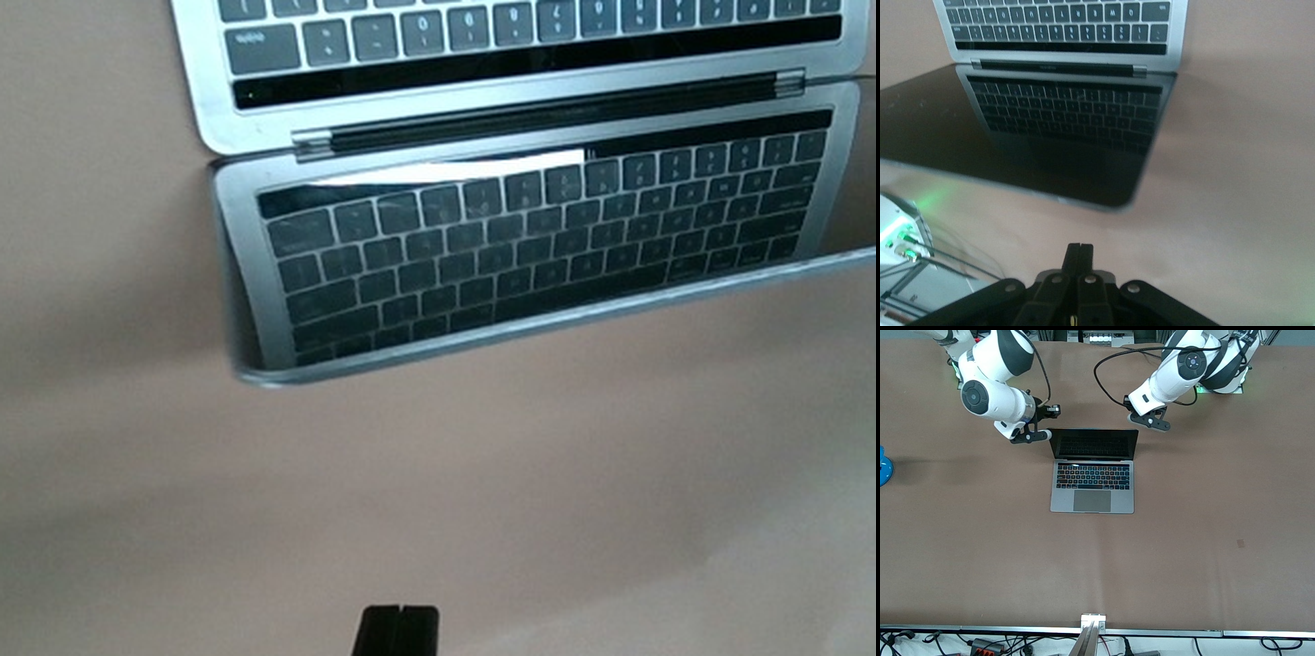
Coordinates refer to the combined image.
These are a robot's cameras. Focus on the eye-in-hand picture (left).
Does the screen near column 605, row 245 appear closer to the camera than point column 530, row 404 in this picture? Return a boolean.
True
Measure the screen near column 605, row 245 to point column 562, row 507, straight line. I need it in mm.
193 mm
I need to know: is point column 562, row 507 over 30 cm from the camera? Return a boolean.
True
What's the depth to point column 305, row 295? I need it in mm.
239 mm
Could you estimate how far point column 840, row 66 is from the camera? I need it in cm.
36.9 cm
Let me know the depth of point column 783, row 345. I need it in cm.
41.5 cm
